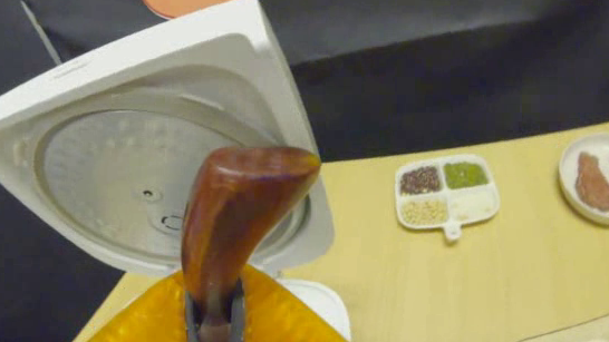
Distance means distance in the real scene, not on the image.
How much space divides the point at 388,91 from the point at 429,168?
0.641 feet

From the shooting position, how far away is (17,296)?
775 mm

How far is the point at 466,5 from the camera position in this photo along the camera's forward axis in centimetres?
55.8

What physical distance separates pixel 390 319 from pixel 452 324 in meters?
0.080

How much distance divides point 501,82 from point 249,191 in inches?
28.20

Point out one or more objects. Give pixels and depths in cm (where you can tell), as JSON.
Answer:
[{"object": "worktop", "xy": [491, 277], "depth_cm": 40.3}, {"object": "sectioned dish", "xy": [446, 194], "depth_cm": 53.6}, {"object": "wooden spoon", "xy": [232, 222], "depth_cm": 9.5}, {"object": "plate", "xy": [605, 179]}]

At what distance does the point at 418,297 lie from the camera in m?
0.417

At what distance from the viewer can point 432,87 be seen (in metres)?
0.665

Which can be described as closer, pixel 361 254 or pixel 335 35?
pixel 361 254

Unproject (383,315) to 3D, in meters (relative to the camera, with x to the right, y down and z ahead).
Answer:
(0.108, 0.203, 0.410)

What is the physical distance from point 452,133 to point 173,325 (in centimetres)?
72.6

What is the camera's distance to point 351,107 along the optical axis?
2.332ft

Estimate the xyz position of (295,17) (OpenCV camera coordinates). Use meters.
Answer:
(-0.004, -0.321, 0.616)

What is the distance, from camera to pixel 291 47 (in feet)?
2.135

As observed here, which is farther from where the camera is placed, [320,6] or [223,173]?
[320,6]

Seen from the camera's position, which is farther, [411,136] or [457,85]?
[411,136]

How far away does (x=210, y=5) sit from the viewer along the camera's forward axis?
59.9 cm

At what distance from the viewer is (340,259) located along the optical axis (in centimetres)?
50.8
